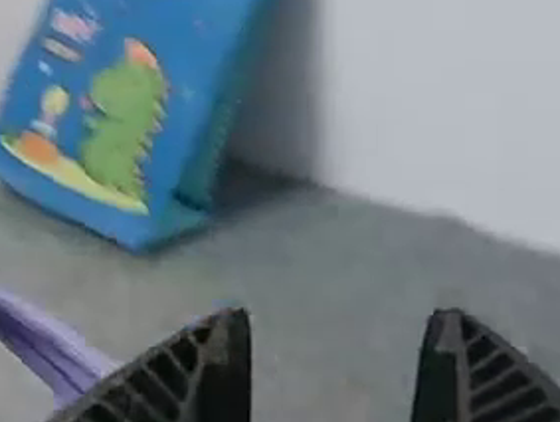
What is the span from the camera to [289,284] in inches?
19.10

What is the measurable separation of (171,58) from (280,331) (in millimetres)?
198

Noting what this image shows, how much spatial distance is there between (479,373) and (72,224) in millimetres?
476

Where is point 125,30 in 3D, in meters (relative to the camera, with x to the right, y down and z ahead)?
(-0.100, -0.117, 0.577)

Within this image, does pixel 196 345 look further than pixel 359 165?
No

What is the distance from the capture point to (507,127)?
0.528 metres

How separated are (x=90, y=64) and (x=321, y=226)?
0.192 metres

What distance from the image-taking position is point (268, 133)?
655mm

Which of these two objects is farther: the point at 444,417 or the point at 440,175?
the point at 440,175

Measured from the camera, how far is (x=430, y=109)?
1.827 ft

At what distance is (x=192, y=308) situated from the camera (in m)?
0.474

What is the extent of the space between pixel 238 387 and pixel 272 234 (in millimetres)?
410

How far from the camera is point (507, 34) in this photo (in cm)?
50.2

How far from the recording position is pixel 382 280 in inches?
19.00

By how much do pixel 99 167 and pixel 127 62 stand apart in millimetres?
69

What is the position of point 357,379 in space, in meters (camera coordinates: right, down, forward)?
(0.036, 0.078, 0.417)

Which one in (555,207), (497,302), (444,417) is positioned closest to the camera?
(444,417)

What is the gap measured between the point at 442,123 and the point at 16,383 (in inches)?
11.43

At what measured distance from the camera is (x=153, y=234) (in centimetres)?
53.7

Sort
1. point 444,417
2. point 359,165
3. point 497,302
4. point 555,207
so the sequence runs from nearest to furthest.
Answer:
point 444,417, point 497,302, point 555,207, point 359,165

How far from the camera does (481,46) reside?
0.516 meters

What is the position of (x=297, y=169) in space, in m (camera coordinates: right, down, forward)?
(0.012, -0.029, 0.619)

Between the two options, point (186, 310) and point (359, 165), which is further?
point (359, 165)
